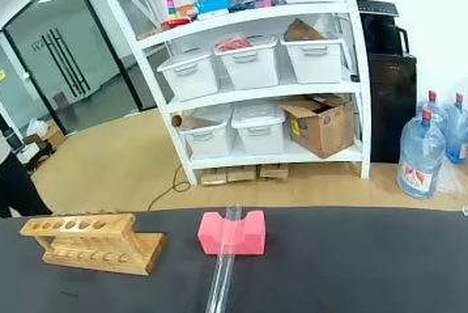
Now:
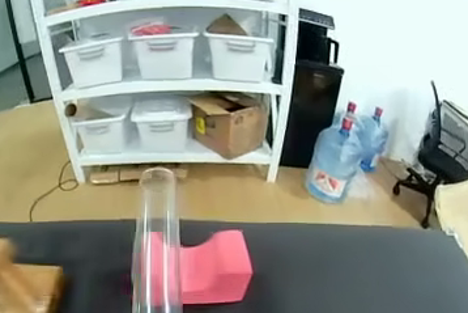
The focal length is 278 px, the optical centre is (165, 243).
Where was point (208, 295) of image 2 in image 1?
[241, 247]
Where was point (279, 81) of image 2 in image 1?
[357, 79]
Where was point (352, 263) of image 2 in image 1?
[351, 234]
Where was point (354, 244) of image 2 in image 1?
[359, 220]
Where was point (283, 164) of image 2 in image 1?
[374, 160]
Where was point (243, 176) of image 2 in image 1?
[339, 173]
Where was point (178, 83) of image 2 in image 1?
[267, 90]
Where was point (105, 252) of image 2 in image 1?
[189, 225]
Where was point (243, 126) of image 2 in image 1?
[332, 125]
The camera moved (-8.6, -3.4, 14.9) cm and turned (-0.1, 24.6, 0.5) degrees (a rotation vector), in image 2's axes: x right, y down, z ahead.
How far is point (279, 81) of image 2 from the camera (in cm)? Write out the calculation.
Same point in image 1: (357, 79)
Lens distortion: too large to triangulate
Depth by eye ≈ 109.6 cm
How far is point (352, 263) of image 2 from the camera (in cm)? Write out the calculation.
Same point in image 1: (351, 234)
Lens distortion: too large to triangulate
Depth by eye ≈ 22.3 cm
